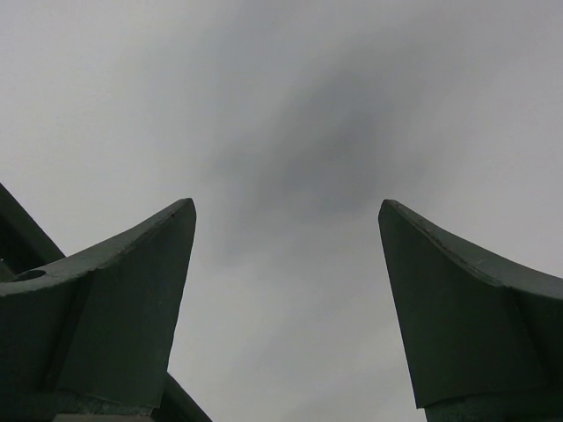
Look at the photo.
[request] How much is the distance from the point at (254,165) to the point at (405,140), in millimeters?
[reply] It comes to 106mm.
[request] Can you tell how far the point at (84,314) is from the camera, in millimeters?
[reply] That's 73mm.
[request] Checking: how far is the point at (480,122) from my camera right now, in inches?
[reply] 9.3in or so.
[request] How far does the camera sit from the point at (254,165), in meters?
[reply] It's about 0.240m away.
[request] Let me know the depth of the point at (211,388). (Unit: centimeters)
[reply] It's 25.4cm away.
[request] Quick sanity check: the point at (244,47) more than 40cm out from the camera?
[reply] no
